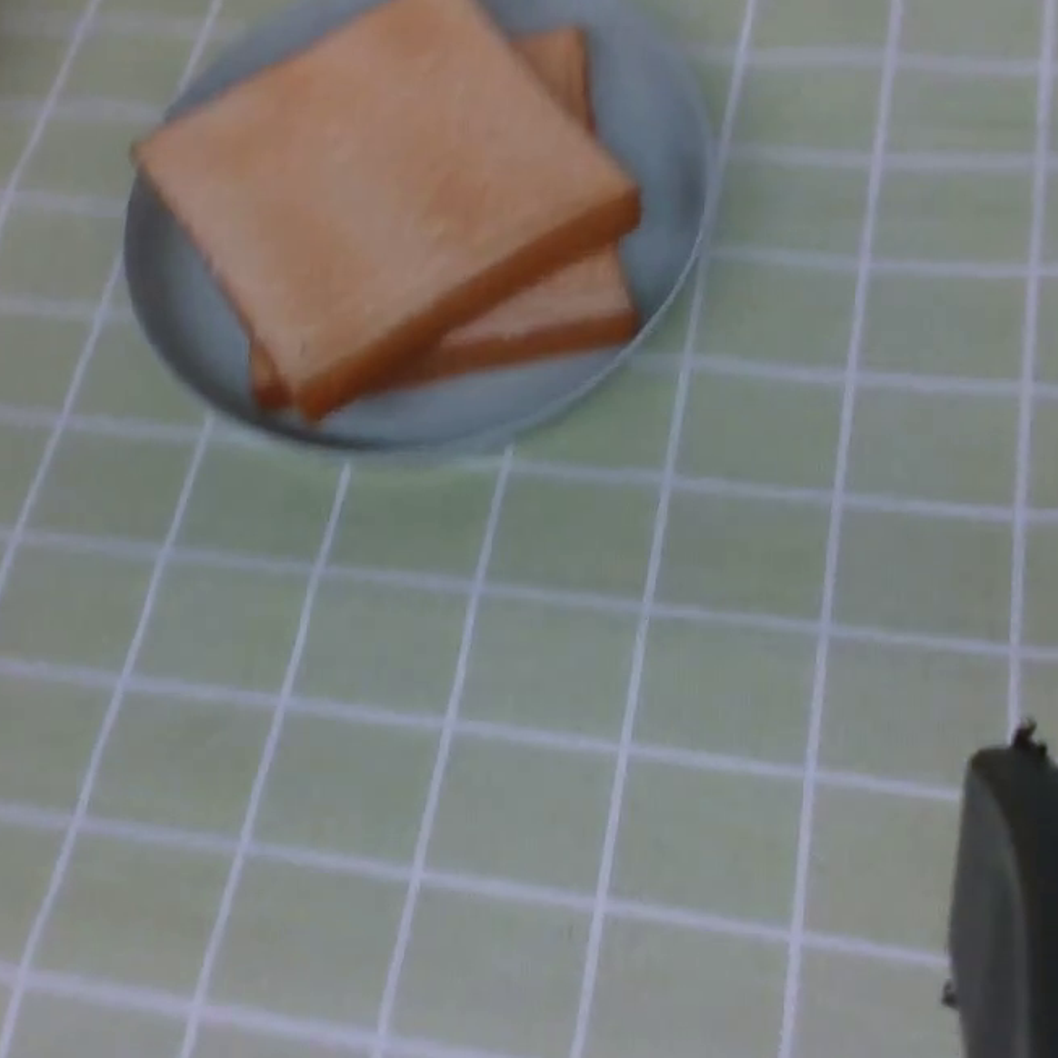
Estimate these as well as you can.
quick one: in the image, would the plate located at (466, 414) go down or up to get to the toast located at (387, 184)? up
Does the width of the toast fall short of 5cm? (Y/N) N
